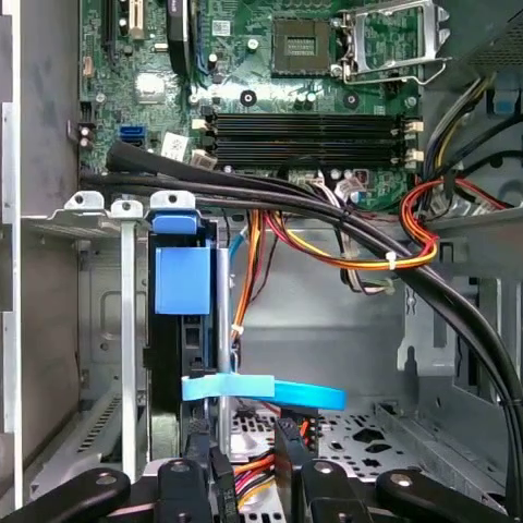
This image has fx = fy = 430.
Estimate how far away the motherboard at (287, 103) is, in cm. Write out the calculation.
True span ≈ 24.0 cm
Endpoints: (81, 102), (418, 105)
Apparent span = √((418 − 81)² + (105 − 102)²) = 337 px
Depth = focal length × true span / apparent span = 430 × 24.0 / 337 = 30.6 cm
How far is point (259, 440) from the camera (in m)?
0.27
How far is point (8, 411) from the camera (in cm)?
15.6
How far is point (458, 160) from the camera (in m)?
0.30
